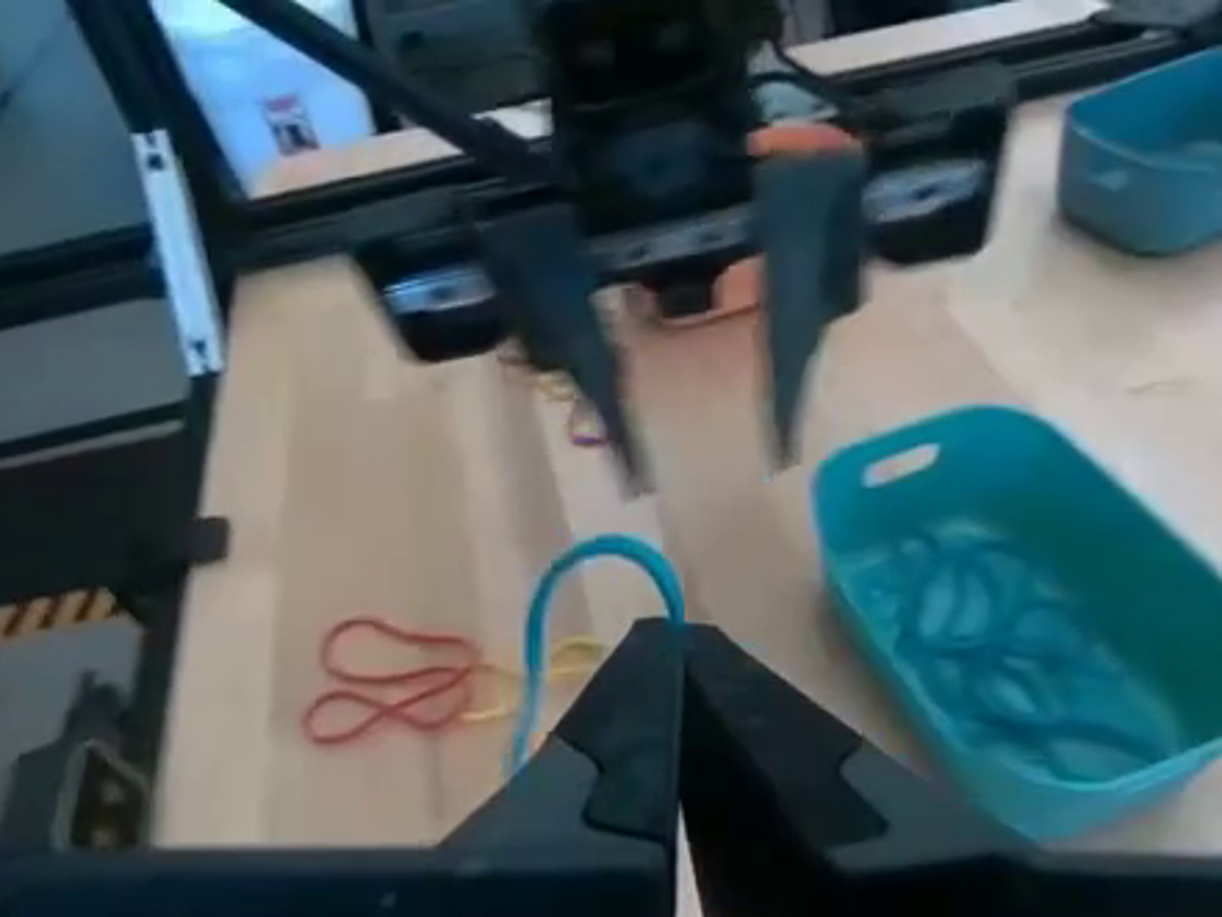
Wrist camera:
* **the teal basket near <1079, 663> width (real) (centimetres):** 11.2
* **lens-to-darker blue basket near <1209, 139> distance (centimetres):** 57.3
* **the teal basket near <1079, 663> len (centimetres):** 15.8
